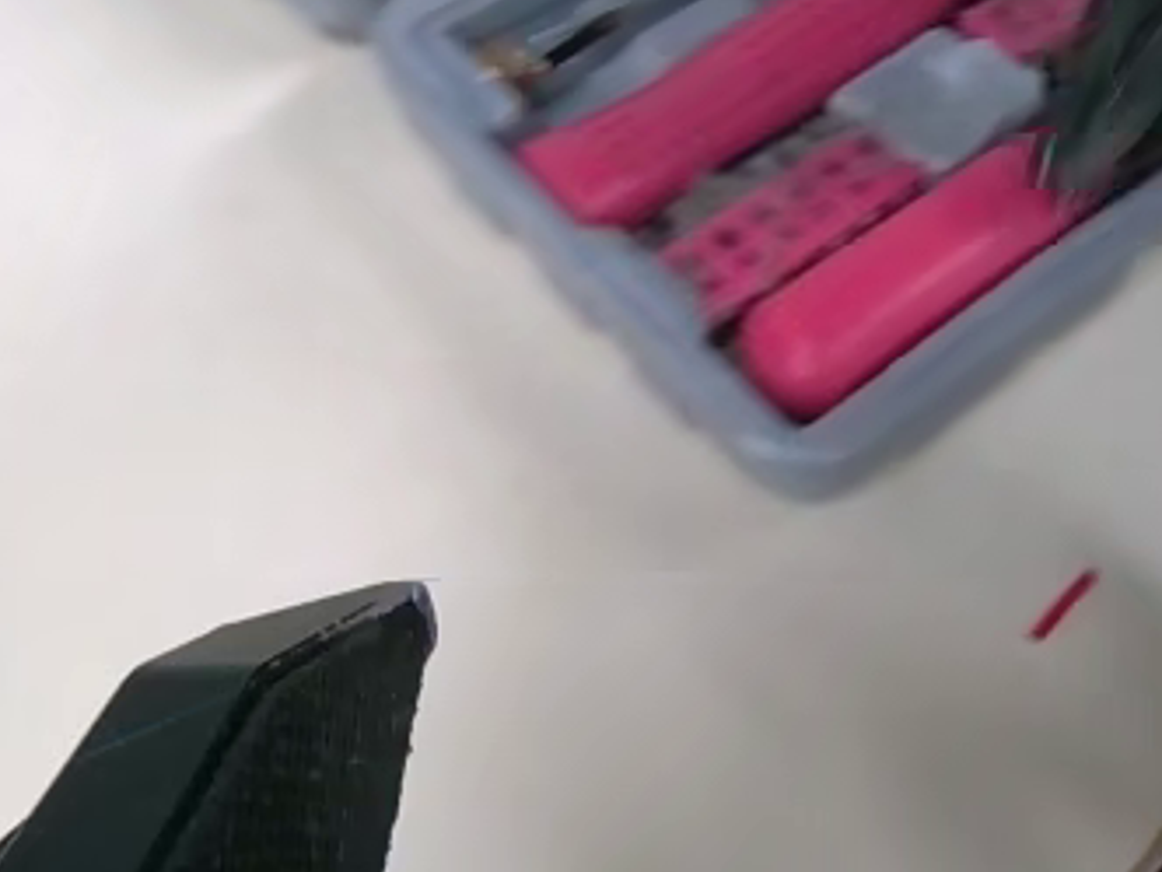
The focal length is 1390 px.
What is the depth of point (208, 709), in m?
0.072
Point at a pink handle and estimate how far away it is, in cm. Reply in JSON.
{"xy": [617, 166], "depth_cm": 22.8}
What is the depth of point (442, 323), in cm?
23.1
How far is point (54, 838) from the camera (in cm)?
6.4
